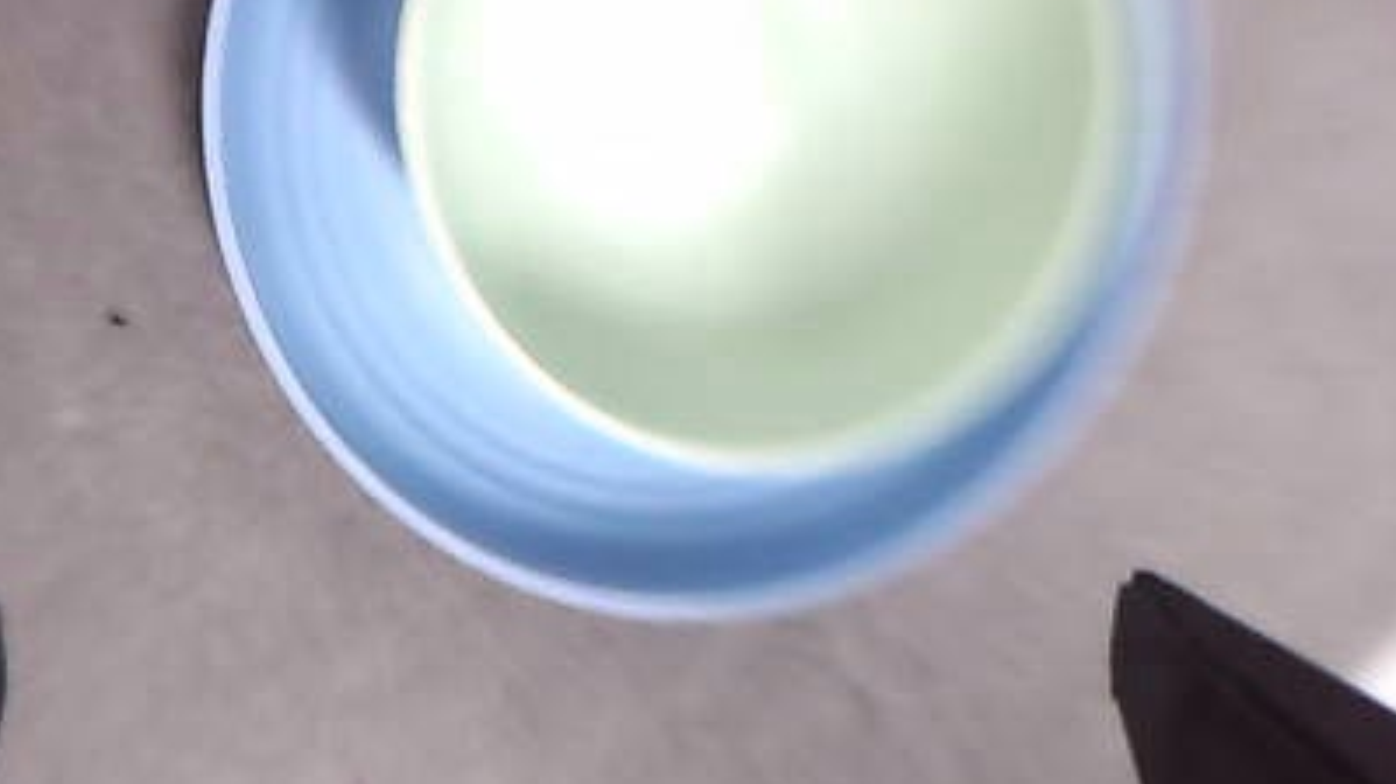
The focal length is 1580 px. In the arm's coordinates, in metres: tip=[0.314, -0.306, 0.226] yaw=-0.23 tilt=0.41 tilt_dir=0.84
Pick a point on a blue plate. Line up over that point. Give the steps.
Blue plate: pixel (449, 435)
Where the gripper would land: (373, 396)
Gap right in the picture ≈ 0.015 m
Gap up in the picture ≈ -0.009 m
Picture right, in the arm's axes = (cos(yaw), sin(yaw)) = (cos(-0.23), sin(-0.23)) = (0.974, -0.228)
Picture up, in the arm's axes = (-sin(yaw), cos(yaw)) = (0.228, 0.974)
Move = gap right * picture right + gap up * picture up = 0.015 * (0.974, -0.228) + (-0.009) * (0.228, 0.974) = (0.013, -0.012) m
Target = tip + move = (0.314, -0.306) + (0.013, -0.012) = (0.327, -0.318) m
Length of the move = sqrt(0.013^2 + (-0.012)^2) = 0.018 m
Lined up already (within 0.02 m)? 0.018 < 0.02, so yes
